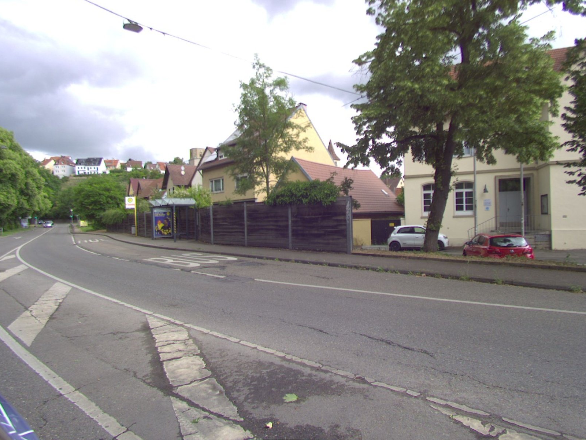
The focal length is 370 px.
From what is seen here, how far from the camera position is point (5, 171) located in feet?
156

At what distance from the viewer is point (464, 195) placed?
27.2m

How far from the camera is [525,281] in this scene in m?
7.77

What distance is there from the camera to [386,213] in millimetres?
31729

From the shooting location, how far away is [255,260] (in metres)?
13.3

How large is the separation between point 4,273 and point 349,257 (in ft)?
35.9

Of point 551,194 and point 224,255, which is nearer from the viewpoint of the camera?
point 224,255

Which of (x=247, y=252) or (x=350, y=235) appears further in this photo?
(x=247, y=252)

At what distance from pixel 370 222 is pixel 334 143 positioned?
11.8 meters

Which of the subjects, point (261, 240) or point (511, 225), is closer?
point (261, 240)

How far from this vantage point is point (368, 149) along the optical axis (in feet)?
50.1

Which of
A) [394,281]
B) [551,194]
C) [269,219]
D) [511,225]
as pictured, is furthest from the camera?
[511,225]

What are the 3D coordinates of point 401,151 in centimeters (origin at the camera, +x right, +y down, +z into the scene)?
(479, -293, 1623)

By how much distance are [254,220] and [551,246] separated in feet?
52.9

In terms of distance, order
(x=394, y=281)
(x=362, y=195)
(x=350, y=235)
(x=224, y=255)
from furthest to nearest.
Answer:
(x=362, y=195) > (x=224, y=255) > (x=350, y=235) > (x=394, y=281)

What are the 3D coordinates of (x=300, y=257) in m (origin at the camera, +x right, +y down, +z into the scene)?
(0.28, 1.30, 13.15)

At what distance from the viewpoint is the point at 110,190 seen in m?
49.1

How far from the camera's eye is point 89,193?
46.7 meters

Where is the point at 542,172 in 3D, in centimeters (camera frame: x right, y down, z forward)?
(1448, -266, 2152)

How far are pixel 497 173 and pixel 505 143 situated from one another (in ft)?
36.0

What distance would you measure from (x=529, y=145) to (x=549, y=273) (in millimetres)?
6963

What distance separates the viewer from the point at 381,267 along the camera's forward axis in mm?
10087

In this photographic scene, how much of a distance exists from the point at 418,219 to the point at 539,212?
685 cm
